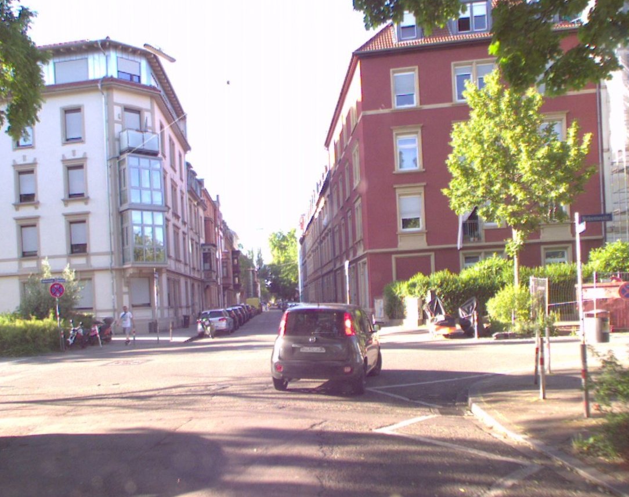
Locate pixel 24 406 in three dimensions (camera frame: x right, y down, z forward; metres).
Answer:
(-5.04, 2.70, 9.20)

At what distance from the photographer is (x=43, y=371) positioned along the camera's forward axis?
14309mm

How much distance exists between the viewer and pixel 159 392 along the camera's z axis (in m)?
9.88

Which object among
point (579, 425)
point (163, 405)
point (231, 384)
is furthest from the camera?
point (231, 384)

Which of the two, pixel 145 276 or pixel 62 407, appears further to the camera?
pixel 145 276

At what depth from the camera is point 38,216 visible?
1287 inches

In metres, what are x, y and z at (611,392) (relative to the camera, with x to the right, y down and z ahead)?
(2.89, 1.40, 5.63)

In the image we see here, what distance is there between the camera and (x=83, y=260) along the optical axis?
32.3 metres

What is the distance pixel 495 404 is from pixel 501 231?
23.7 m

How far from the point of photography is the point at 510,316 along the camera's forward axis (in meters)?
20.7

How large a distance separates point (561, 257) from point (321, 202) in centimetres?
3071

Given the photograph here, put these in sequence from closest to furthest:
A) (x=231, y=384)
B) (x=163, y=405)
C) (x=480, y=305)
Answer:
(x=163, y=405) < (x=231, y=384) < (x=480, y=305)

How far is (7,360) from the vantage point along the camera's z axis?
18626 millimetres

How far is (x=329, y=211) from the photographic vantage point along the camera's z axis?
5126 cm

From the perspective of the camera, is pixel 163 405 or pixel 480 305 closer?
pixel 163 405

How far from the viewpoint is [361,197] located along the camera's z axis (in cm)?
3282

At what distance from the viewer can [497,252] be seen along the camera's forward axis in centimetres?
3040

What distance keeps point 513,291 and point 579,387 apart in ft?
52.6

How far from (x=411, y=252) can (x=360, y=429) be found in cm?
2455

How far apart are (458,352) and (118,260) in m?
23.0

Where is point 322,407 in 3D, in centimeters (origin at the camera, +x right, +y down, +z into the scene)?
(12, 232, 817)

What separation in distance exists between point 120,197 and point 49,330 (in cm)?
1251

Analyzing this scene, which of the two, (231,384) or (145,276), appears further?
(145,276)
